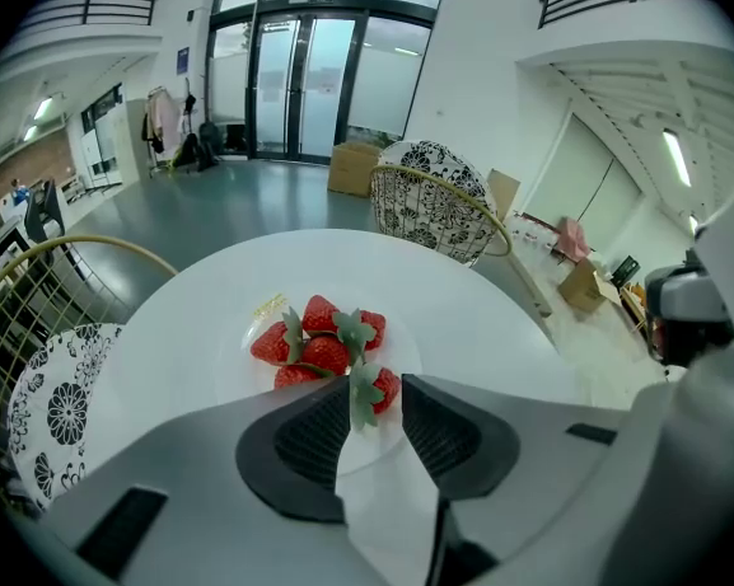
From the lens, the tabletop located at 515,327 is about 8.0 inches away.
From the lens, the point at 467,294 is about 9.1 inches away.
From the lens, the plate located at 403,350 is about 6.2 inches away.
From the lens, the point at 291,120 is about 88.1 inches away.
